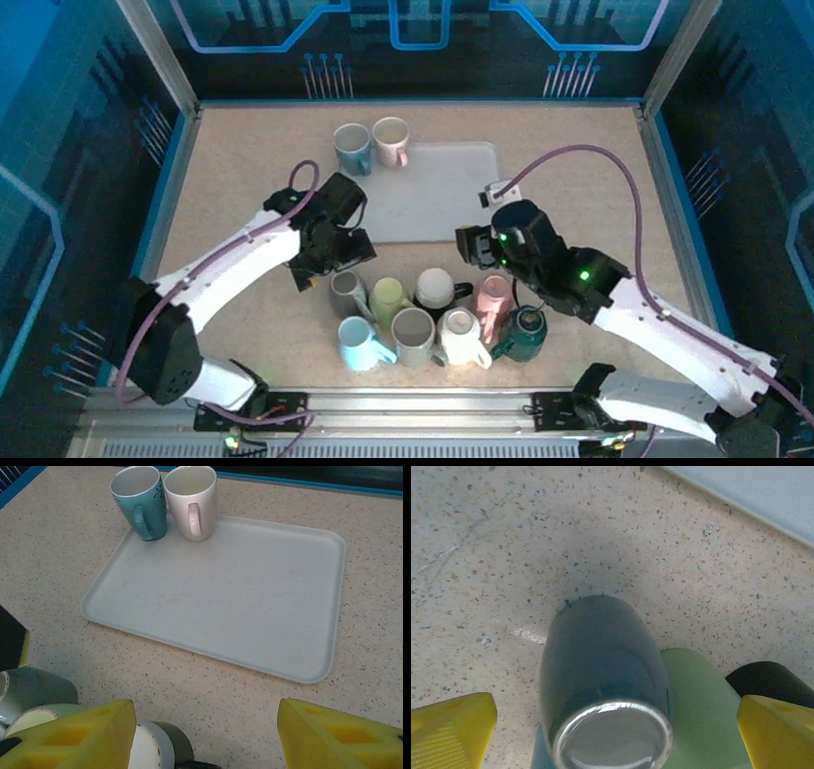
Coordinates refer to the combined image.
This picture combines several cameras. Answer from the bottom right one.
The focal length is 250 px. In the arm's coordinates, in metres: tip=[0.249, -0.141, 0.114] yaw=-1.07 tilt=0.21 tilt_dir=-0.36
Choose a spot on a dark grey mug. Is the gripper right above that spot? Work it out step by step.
Dark grey mug: pixel (600, 656)
Where the gripper would land: (614, 702)
Error right in the image ~ -0.002 m
Error up in the image ~ 0.008 m
Image right, in the arm's axes = (cos(yaw), sin(yaw)) = (cos(-1.07), sin(-1.07)) = (0.480, -0.877)
Image up, in the arm's axes = (-sin(yaw), cos(yaw)) = (0.877, 0.480)
Move = error right * image right + error up * image up = -0.002 * (0.480, -0.877) + 0.008 * (0.877, 0.480) = (0.006, 0.006) m
Target = tip + move = (0.249, -0.141) + (0.006, 0.006) = (0.255, -0.135) m
Distance to move = sqrt(0.006**2 + 0.006**2) = 0.008 m
Lined up (within 0.02 m)? 0.008 < 0.02, so yes
